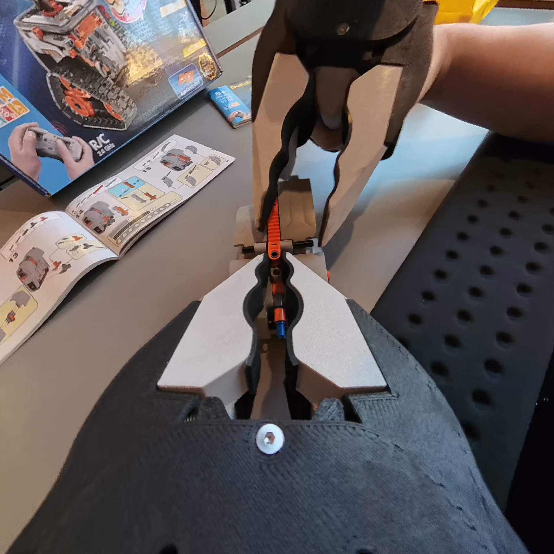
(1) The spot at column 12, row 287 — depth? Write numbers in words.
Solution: twenty-four centimetres
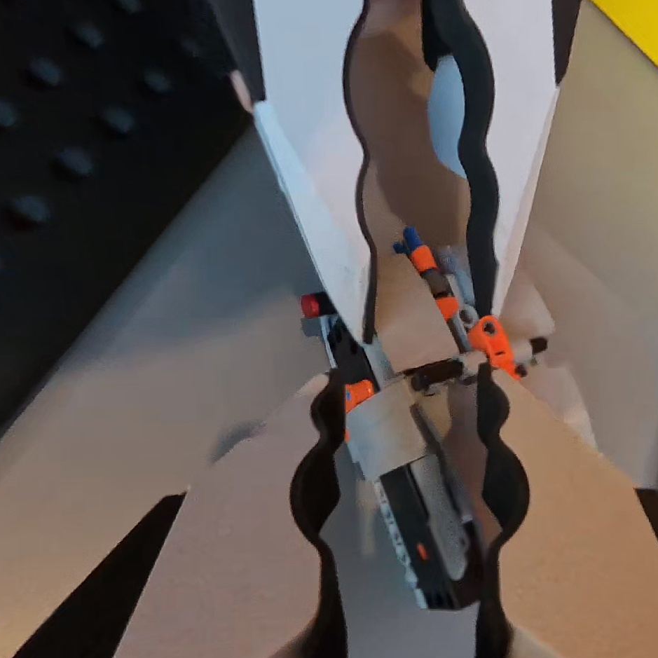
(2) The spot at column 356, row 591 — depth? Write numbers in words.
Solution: eighteen centimetres
